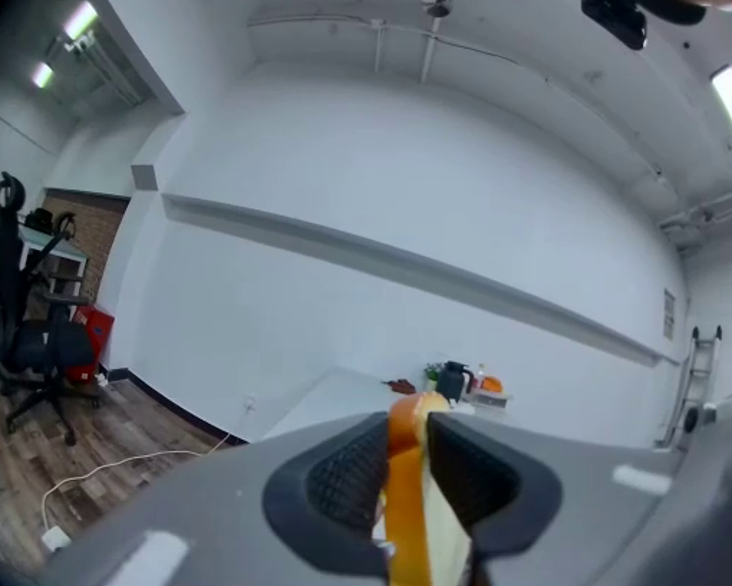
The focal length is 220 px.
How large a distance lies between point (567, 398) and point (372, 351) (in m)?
1.503

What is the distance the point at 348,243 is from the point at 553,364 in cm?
160.4

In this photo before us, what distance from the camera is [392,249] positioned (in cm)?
116.5

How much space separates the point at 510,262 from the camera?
43.05 inches

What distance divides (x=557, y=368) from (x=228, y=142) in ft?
9.204

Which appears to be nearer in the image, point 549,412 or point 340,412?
point 340,412

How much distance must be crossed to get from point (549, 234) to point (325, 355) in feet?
5.317

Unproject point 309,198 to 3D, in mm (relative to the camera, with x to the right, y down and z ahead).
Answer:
(-325, -525, 1174)

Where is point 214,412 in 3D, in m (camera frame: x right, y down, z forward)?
(-0.994, 0.740, 1.162)

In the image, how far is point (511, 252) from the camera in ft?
3.617

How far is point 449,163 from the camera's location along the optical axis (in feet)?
3.926

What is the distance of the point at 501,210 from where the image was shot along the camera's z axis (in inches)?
45.03

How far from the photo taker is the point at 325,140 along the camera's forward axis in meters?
1.239

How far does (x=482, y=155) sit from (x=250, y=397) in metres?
2.142

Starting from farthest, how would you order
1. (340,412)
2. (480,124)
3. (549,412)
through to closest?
(480,124), (549,412), (340,412)

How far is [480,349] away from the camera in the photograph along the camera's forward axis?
3.797 feet

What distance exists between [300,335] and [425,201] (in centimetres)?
103.6

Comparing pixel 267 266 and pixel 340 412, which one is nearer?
pixel 340 412

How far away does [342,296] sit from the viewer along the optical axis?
1.232m

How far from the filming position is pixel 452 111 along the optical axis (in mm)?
1272

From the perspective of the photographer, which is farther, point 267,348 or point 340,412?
point 267,348

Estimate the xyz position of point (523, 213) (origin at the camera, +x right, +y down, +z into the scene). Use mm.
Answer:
(995, -538, 1141)

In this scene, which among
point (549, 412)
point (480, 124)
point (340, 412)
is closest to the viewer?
point (340, 412)
